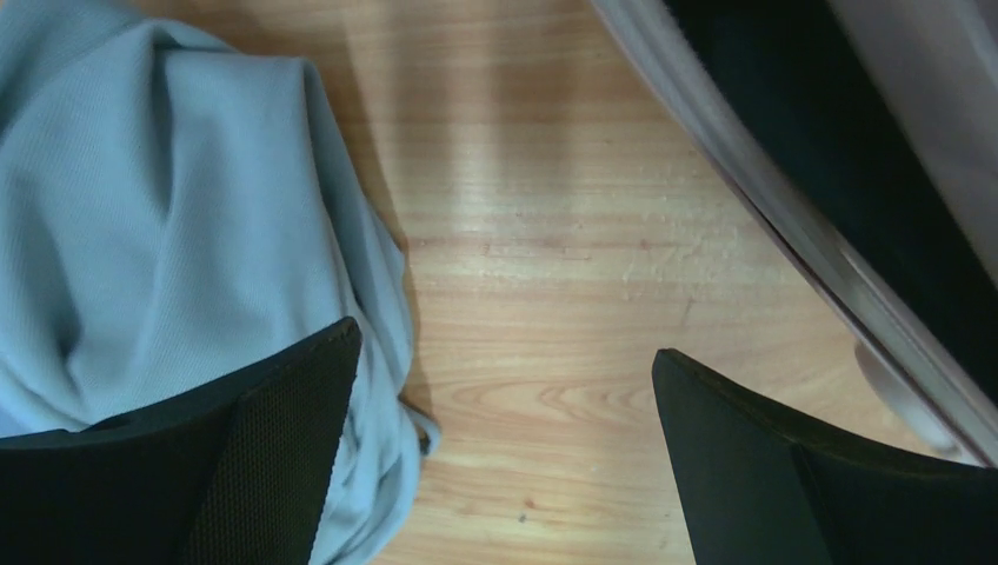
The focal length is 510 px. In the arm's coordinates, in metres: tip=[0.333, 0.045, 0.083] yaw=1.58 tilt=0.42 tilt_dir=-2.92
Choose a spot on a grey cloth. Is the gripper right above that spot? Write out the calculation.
Grey cloth: at (195, 241)
Where the gripper would land: (525, 256)
Offset right in the image ≈ -0.099 m
Offset up in the image ≈ 0.025 m
Image right, in the arm's axes = (cos(yaw), sin(yaw)) = (cos(1.58), sin(1.58)) = (-0.009, 1.000)
Image up, in the arm's axes = (-sin(yaw), cos(yaw)) = (-1.000, -0.009)
Move = offset right × image right + offset up × image up = -0.099 × (-0.009, 1.000) + 0.025 × (-1.000, -0.009) = (-0.024, -0.099) m
New position = tip + move = (0.333, 0.045) + (-0.024, -0.099) = (0.309, -0.054) m
Distance to move = √((-0.024)² + (-0.099)²) = 0.102 m
Lined up (within 0.02 m)? 0.102 ≥ 0.02, so no
